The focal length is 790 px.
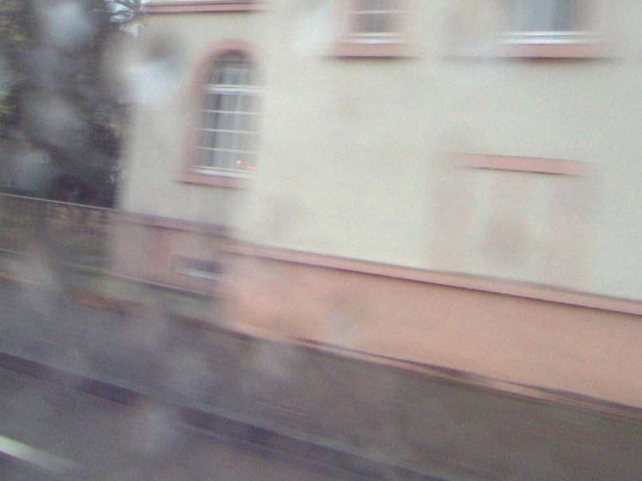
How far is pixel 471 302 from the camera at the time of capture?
8.26 m

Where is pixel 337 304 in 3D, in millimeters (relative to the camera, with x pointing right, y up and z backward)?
(146, -663, -8731)

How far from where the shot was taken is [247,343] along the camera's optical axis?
29.3 ft

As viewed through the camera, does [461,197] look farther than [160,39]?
No

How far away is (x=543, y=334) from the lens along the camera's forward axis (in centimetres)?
805

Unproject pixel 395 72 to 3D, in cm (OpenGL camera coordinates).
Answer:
(76, 172, -859)

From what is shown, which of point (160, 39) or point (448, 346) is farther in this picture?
point (160, 39)

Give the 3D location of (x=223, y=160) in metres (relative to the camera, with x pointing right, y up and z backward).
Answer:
(-1.71, 1.34, -13.63)

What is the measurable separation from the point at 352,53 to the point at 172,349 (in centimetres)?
361

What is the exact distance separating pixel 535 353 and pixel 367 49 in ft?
11.1

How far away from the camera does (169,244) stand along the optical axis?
44.9 feet

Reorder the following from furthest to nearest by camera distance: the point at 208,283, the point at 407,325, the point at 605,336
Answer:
the point at 208,283 → the point at 407,325 → the point at 605,336

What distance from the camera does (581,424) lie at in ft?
24.8

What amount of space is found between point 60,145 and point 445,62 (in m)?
12.5

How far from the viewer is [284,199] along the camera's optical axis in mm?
8990

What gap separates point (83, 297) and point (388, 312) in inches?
158

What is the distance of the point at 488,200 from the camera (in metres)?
8.25

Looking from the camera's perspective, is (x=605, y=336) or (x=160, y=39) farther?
(x=160, y=39)

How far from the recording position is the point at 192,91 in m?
13.7

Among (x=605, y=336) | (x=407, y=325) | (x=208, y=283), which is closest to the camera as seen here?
(x=605, y=336)

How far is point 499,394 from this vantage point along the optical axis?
804 centimetres

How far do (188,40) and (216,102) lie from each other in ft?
4.10

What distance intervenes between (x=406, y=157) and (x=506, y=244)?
1298 mm
